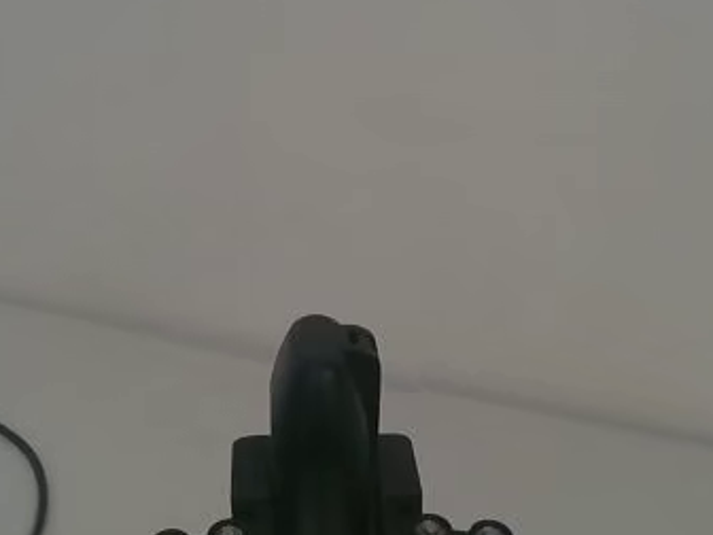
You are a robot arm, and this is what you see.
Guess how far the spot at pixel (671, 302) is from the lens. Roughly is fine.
It's 50 cm away.
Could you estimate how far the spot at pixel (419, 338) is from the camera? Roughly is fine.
55 cm or so.
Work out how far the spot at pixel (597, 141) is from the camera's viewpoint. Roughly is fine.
It's roughly 46 cm from the lens.
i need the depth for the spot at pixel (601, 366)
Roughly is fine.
Looks like 52 cm.
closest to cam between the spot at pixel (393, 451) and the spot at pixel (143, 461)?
The spot at pixel (393, 451) is nearer the lens.
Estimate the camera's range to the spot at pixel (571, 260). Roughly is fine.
The depth is 50 cm.
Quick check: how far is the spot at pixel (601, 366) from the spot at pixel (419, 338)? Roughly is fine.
approx 11 cm
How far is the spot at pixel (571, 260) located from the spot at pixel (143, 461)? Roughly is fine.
It's about 27 cm.
